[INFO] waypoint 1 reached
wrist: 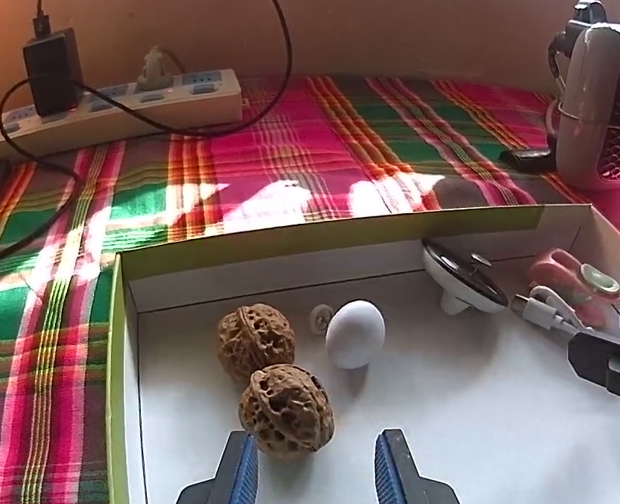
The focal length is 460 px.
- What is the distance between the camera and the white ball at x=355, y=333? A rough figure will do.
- About 6 inches.
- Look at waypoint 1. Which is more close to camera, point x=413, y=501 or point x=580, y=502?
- Point x=413, y=501 is nearer.
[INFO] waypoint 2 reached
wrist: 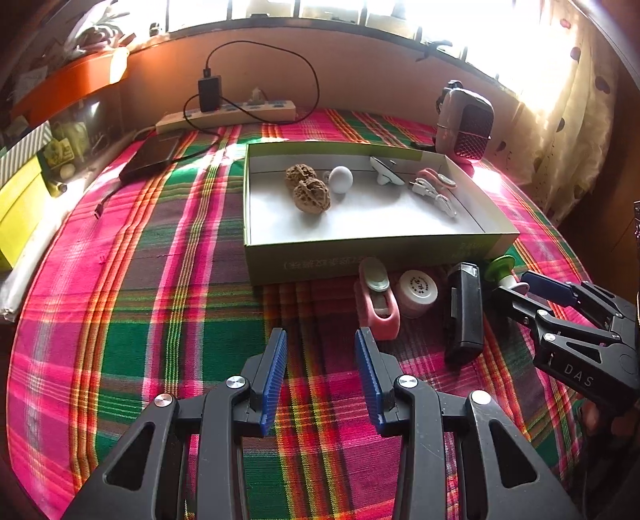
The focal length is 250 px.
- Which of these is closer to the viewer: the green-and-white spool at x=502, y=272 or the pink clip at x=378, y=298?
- The pink clip is closer to the camera.
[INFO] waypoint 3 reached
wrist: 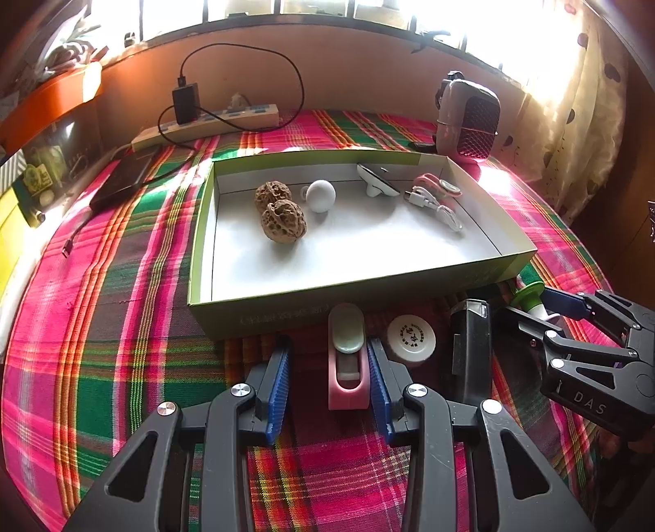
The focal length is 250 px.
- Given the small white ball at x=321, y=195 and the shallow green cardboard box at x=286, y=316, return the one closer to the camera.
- It's the shallow green cardboard box.
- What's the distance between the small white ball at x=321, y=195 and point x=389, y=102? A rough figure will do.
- Estimated: 17 inches.
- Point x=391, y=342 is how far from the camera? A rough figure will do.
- I'd say 5 inches.
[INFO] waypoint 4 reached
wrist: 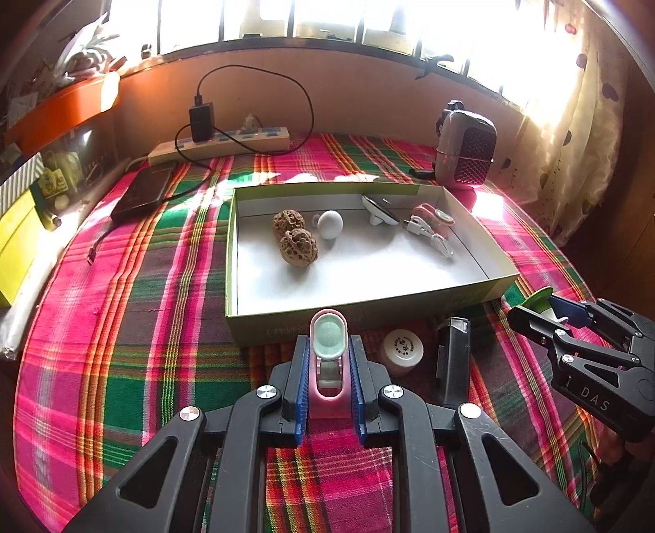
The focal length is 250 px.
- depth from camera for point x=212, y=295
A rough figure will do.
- Maybe 7 inches.
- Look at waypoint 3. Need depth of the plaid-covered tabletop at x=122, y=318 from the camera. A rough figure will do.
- The plaid-covered tabletop at x=122, y=318 sits about 5 inches away.
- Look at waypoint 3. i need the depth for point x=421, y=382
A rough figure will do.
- About 5 inches from the camera.
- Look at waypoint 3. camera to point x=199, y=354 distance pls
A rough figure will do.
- The depth is 5 inches.
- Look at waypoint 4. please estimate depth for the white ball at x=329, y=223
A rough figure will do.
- Depth: 9 inches.
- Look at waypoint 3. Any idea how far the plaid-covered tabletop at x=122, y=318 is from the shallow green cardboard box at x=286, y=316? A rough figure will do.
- I'd say 5 inches.
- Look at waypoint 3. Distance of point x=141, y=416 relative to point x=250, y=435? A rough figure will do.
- Roughly 3 inches.
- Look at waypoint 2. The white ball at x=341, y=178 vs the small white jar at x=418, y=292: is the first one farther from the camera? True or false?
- true
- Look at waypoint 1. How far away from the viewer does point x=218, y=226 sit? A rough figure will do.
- It's 10 inches away.
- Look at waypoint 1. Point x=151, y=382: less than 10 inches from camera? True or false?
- true
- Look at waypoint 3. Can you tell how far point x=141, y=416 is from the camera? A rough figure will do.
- 4 inches or so.
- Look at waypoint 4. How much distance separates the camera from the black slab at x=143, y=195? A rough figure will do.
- The depth is 10 inches.
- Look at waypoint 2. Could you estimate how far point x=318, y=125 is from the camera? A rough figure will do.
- It's roughly 15 inches from the lens.
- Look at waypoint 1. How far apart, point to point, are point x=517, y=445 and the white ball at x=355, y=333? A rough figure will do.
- My estimate is 3 inches.
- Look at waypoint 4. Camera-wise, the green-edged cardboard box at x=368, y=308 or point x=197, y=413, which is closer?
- Point x=197, y=413 is closest.
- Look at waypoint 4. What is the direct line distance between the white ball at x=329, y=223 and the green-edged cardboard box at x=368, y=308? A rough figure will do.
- Somewhere around 4 inches.
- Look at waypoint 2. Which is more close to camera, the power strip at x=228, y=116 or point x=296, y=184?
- The nearer one is point x=296, y=184.
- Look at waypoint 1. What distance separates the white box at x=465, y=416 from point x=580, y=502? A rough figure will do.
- I get 2 inches.
